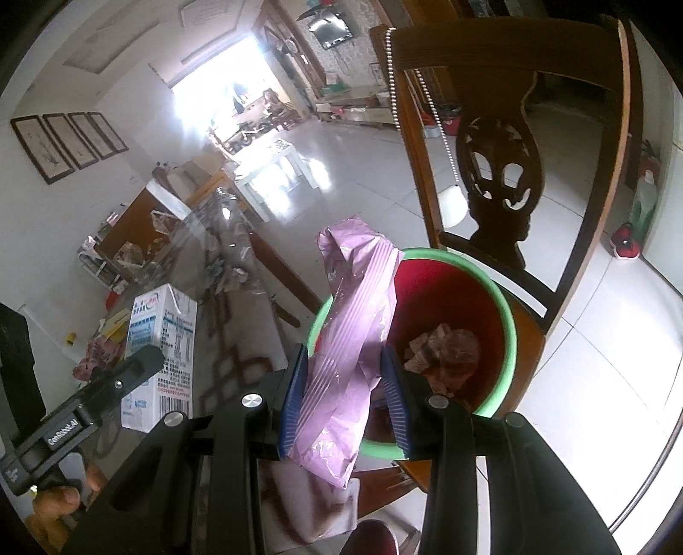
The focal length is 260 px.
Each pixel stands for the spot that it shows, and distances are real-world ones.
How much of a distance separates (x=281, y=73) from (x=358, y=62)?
234.7cm

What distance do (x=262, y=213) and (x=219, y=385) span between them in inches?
84.44

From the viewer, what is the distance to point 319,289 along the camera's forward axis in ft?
4.53

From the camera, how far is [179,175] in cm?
258.8

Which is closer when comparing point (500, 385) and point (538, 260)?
point (500, 385)

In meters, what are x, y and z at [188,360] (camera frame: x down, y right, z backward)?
(0.058, -0.122, -0.177)

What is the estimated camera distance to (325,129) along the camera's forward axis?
10.296 feet

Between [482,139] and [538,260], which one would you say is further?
[538,260]

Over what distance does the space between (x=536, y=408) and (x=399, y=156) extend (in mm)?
1901

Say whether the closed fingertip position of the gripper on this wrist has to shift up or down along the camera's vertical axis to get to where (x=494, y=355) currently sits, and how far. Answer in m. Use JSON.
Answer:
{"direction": "down", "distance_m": 0.044}

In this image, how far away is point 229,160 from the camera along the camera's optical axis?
3165 millimetres

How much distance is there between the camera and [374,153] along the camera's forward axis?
81.50 inches

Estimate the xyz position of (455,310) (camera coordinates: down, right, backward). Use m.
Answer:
(0.032, 0.164, -0.353)

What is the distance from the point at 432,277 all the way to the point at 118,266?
3.420 ft

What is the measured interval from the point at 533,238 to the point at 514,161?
936mm

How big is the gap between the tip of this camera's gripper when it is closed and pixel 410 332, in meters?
0.34

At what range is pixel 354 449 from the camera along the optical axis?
0.11 m

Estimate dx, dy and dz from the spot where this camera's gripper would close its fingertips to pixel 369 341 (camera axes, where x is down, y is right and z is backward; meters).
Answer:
(-0.013, 0.011, 0.017)

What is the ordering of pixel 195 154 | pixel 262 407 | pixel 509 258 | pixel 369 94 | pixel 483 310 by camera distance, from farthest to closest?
pixel 195 154
pixel 369 94
pixel 509 258
pixel 483 310
pixel 262 407

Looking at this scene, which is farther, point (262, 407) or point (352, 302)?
point (352, 302)

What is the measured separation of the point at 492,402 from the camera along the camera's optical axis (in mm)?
202

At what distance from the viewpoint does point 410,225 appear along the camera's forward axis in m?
1.36

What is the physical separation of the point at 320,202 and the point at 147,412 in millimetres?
1945

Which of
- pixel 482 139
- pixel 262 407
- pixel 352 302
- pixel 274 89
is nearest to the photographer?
pixel 262 407

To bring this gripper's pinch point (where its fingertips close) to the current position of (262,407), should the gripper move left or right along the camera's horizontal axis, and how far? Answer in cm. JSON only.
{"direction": "left", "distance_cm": 2.6}

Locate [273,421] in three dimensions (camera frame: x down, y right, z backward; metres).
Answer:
(0.041, -0.021, -0.071)

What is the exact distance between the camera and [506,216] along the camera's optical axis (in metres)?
0.40
